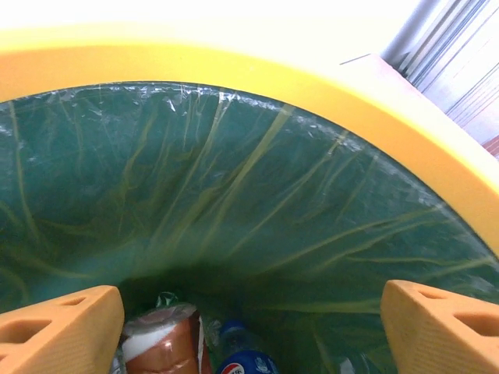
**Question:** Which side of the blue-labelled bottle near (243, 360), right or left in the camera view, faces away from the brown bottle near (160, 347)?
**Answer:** right

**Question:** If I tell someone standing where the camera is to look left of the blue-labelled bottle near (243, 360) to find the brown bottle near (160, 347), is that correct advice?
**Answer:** yes

